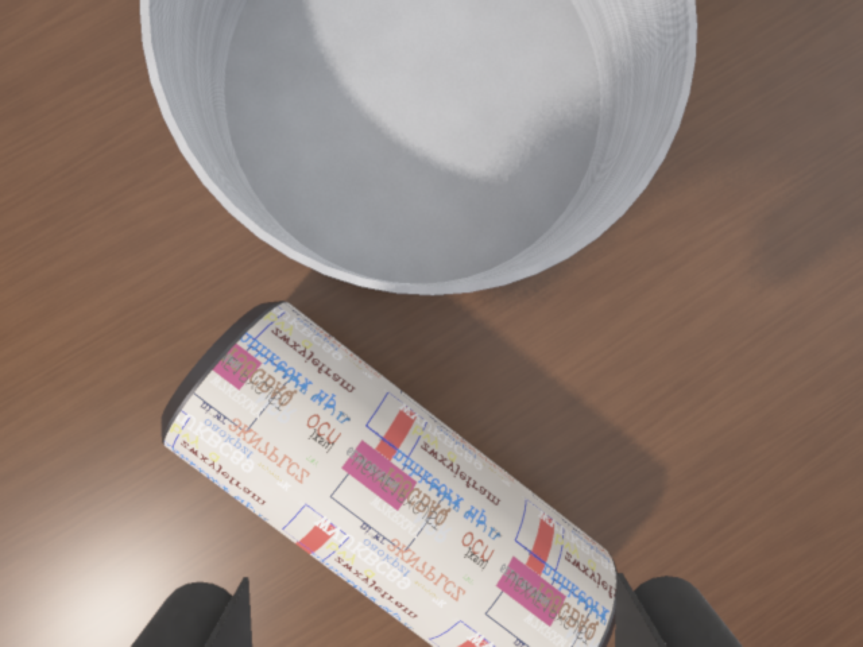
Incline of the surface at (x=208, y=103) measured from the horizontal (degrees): 84
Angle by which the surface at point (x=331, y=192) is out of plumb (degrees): 90
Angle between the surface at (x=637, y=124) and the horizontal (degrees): 85
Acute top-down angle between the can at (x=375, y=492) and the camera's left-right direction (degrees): 38
